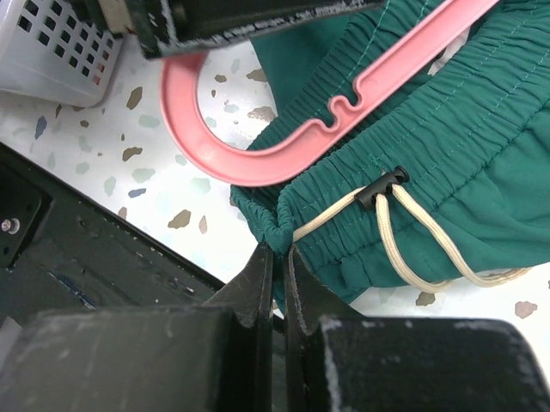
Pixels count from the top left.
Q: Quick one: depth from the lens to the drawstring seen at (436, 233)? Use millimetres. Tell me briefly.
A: About 137 millimetres from the camera.
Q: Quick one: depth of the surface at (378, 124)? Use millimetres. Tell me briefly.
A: About 153 millimetres from the camera.
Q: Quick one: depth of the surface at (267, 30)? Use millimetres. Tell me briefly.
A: About 106 millimetres from the camera.
